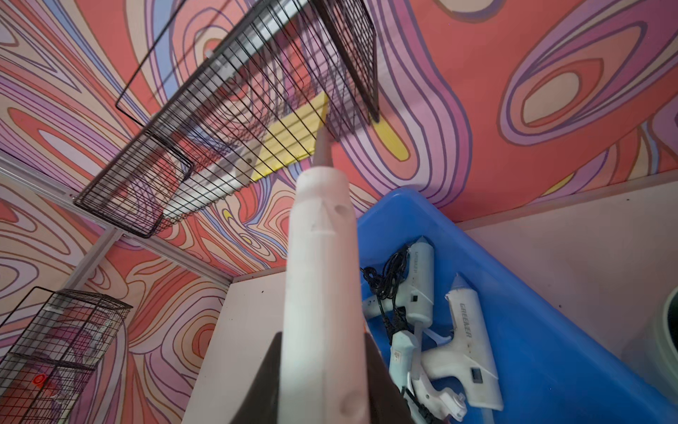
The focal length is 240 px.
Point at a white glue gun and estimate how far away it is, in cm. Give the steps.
Location: (462, 359)
Opposite edges: (421, 360), (489, 343)
Size in pixels = sqrt((489 - 421)^2 + (360 - 343)^2) = 70 px
Physical size ≈ 9.7 cm
Distance = focal length * physical size / size in pixels = 240 * 9.7 / 70 = 33.3 cm
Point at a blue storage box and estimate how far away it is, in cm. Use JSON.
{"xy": [563, 380], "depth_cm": 27.6}
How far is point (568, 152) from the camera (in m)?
0.362
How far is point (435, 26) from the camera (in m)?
0.282
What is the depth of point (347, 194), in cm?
8.4
